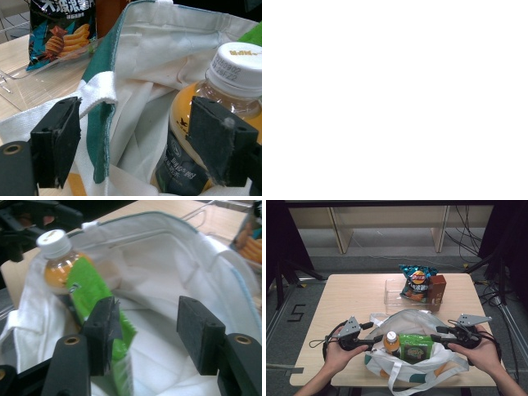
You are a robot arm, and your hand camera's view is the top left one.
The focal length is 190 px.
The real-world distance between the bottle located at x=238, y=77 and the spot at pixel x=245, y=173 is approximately 48 mm.
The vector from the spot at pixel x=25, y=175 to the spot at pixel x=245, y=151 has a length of 70 mm.
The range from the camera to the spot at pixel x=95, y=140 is 129 mm.
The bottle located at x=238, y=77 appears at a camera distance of 98 mm.
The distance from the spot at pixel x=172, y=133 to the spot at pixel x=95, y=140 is 54 mm.
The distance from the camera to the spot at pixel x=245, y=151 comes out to 68 mm.
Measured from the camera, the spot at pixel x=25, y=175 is 51 mm away.
